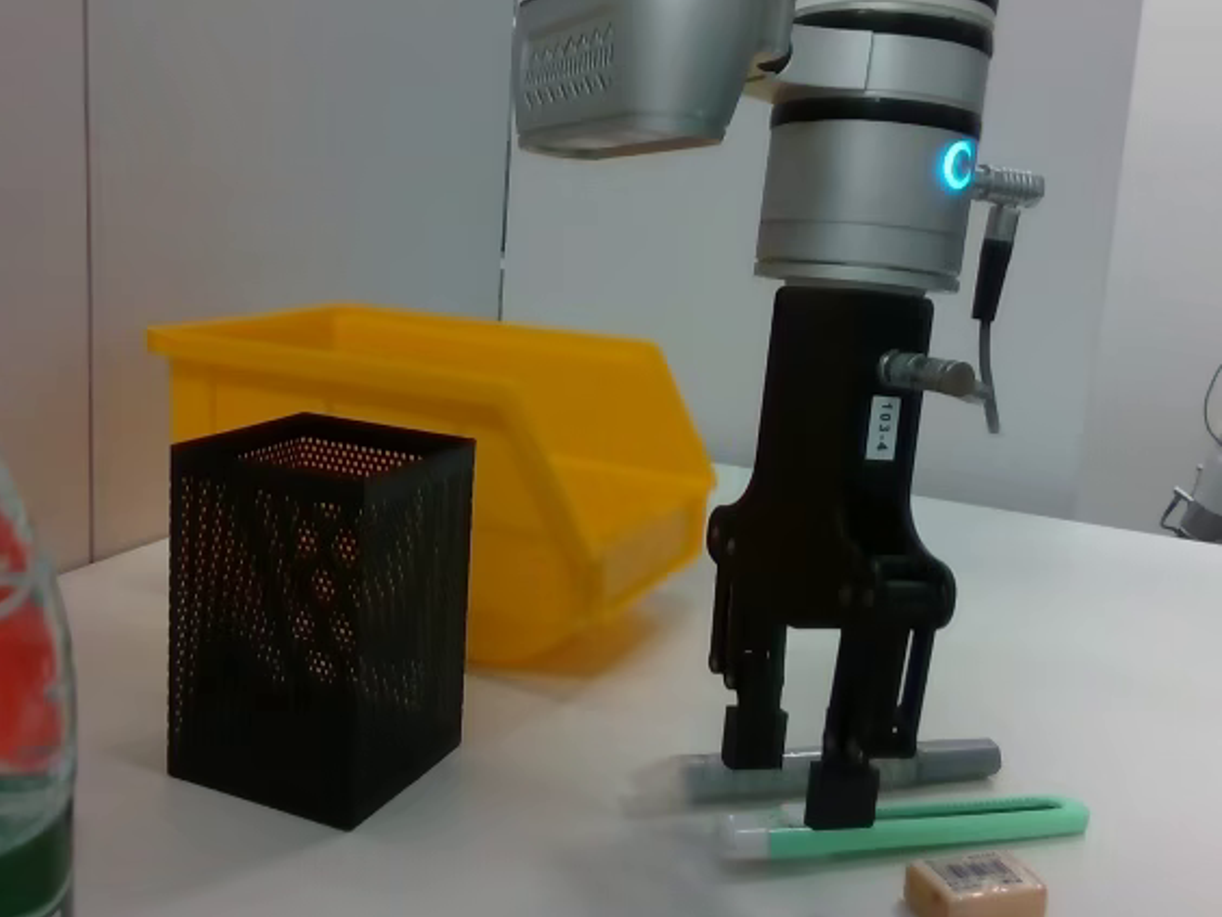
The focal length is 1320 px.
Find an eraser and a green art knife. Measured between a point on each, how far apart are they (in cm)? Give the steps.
Eraser: pixel (973, 881), depth ~ 36.7 cm
Green art knife: pixel (941, 827), depth ~ 40.5 cm
Difference across the image ~ 0.4 cm
Depth difference = 40.5 - 36.7 = 3.8 cm
Straight-line distance = sqrt(difference across the image**2 + depth difference**2) = sqrt(0.4**2 + 3.8**2) = 3.8 cm
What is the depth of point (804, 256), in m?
0.333
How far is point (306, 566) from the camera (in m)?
0.391
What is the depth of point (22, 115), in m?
0.557
